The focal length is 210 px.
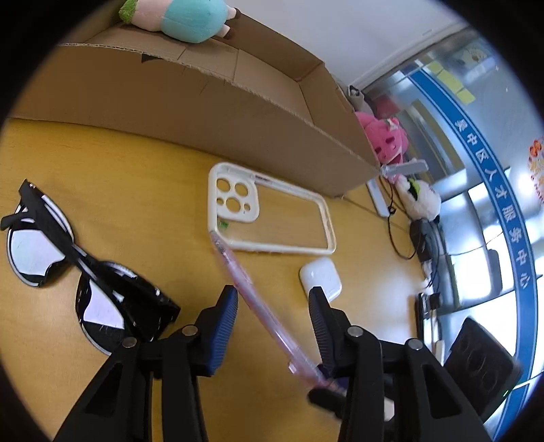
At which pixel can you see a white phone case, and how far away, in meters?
[268, 214], 0.198 meters

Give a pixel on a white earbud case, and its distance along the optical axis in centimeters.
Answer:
(319, 277), 18.5 centimeters

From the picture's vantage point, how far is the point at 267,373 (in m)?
0.139

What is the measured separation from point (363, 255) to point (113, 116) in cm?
34.1

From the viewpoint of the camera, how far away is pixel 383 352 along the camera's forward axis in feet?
0.220

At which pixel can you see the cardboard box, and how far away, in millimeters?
(190,88), 101 millimeters

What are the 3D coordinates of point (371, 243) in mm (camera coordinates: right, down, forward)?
(165, 15, 324)

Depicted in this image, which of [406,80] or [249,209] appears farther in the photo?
[406,80]

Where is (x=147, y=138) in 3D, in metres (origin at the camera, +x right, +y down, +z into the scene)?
(-0.107, -0.082, 0.140)

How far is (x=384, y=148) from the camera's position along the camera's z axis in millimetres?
478

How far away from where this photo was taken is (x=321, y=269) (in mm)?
190

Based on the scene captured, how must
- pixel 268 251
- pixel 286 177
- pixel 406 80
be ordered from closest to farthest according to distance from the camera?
pixel 268 251
pixel 286 177
pixel 406 80

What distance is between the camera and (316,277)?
183mm

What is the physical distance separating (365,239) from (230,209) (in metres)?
0.235

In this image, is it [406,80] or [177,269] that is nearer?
[177,269]

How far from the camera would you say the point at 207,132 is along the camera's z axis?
0.480 ft

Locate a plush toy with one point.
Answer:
[180,17]

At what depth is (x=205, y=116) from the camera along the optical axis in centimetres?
12.8

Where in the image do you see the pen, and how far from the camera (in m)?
(251, 289), 0.146 m

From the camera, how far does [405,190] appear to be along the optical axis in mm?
540

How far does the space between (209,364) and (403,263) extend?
477 millimetres

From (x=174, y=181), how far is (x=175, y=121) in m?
0.047
